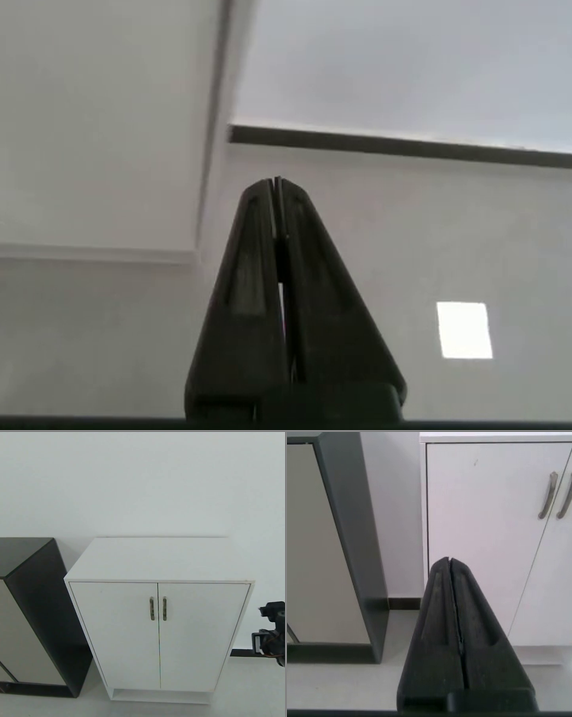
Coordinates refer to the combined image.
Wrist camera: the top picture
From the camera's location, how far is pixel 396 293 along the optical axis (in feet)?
3.17

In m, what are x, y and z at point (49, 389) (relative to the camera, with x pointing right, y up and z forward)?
(-0.491, -0.361, 0.769)

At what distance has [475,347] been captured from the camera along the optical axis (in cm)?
96.8

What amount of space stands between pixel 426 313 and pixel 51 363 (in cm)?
84.2

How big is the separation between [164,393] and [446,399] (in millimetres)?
619

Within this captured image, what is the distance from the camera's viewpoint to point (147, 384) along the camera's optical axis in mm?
812

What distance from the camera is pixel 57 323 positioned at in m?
0.81

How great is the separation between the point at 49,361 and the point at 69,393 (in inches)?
3.14

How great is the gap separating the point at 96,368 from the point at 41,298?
0.632 feet

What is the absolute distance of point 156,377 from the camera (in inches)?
32.25

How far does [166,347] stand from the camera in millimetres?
841

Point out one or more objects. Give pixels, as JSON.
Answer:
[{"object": "floor", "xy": [490, 239]}, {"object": "skirting strip", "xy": [405, 144]}]

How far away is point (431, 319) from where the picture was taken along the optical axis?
96.4cm

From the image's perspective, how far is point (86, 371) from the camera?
31.28 inches

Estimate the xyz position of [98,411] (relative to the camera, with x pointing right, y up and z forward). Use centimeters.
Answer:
(-37.7, -39.4, 75.8)
